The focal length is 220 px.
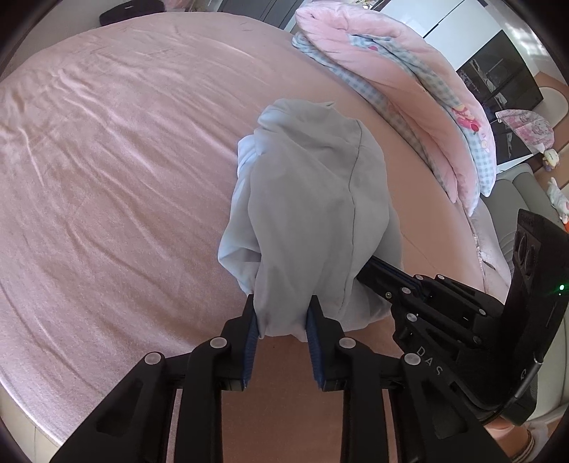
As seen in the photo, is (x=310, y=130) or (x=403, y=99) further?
(x=403, y=99)

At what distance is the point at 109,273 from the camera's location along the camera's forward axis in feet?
0.343

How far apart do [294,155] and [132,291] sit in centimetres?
13.4

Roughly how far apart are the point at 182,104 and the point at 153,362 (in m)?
0.250

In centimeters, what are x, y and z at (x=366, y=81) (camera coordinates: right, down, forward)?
(29.4, -55.9, 56.3)

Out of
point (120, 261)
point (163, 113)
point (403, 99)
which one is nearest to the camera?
point (120, 261)

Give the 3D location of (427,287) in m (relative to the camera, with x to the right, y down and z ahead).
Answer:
(0.108, 0.032, 0.132)

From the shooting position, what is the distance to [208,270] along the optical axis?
14.0cm

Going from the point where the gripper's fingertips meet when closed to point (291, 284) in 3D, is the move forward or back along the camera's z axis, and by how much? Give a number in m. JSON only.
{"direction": "back", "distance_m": 0.023}

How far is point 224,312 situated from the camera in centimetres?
13.3

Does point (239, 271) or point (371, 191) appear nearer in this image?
point (239, 271)

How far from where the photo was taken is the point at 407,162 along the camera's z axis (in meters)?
0.492

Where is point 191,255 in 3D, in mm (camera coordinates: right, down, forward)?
(-61, 9, 138)

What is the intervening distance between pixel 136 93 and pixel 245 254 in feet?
0.783

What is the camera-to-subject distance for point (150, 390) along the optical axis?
0.155 feet

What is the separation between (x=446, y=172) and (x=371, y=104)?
1.175 feet

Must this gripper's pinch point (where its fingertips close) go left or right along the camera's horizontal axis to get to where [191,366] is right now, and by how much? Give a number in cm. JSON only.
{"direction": "left", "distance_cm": 3.0}

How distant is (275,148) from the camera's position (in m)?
0.132

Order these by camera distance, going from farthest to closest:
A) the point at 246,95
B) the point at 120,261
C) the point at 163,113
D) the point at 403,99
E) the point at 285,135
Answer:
the point at 403,99 > the point at 246,95 > the point at 163,113 > the point at 285,135 > the point at 120,261

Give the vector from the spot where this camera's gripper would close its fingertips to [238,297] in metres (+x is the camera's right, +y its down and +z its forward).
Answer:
(-0.028, 0.002, 0.011)

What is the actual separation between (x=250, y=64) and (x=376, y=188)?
0.387m

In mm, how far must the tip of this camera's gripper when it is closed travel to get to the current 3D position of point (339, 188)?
80

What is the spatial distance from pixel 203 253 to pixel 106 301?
0.075 m

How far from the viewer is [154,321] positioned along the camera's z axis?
0.356ft

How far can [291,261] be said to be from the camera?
0.362ft

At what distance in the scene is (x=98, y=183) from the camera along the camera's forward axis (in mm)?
120
